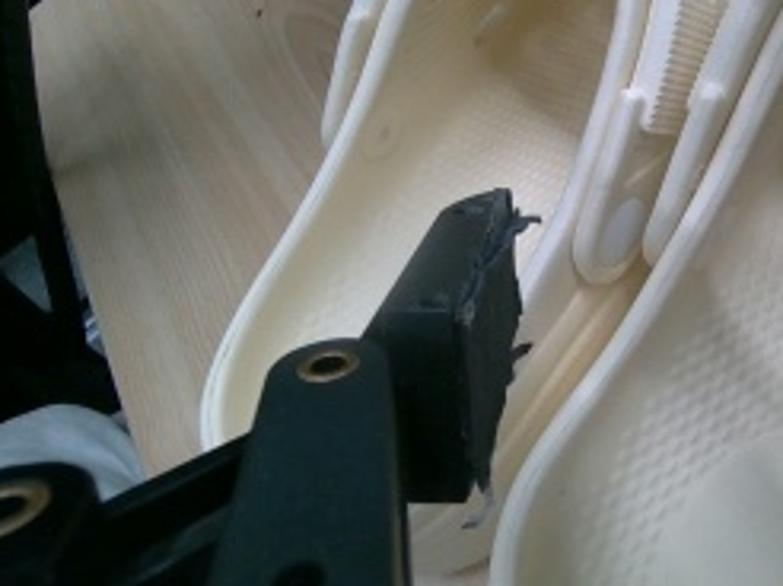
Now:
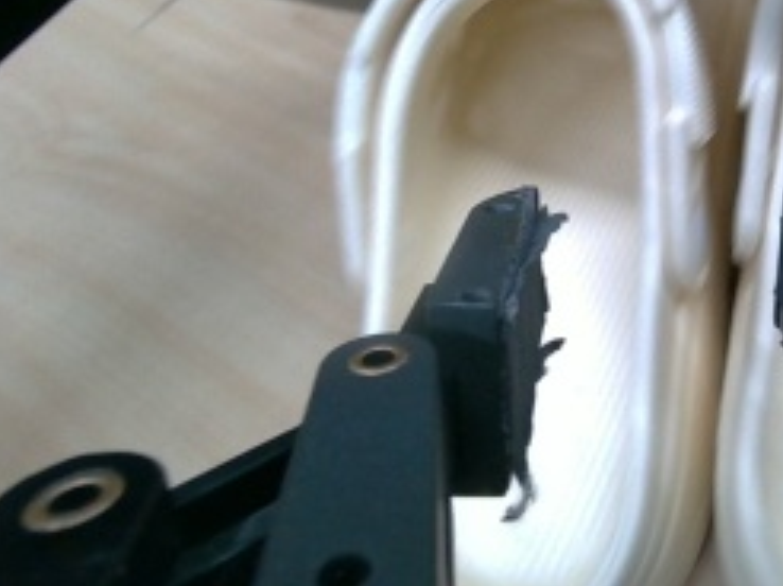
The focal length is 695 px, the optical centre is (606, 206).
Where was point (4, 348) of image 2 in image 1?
out of view
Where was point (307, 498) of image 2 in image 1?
on the gripper
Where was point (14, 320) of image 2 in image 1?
out of view
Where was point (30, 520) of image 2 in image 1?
on the gripper
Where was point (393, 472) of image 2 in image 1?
on the gripper
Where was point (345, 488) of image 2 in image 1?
on the gripper
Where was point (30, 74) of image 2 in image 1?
out of view
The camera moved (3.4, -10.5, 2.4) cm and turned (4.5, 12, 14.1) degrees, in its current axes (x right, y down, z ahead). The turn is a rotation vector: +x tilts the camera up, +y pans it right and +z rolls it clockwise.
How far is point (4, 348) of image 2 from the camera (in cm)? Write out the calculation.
In image 1: out of view, so can't triangulate
Depth by eye ≈ 27.2 cm
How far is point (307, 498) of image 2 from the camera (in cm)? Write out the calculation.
In image 1: it moves with the camera, so can't triangulate
Depth by eye ≈ 5.2 cm
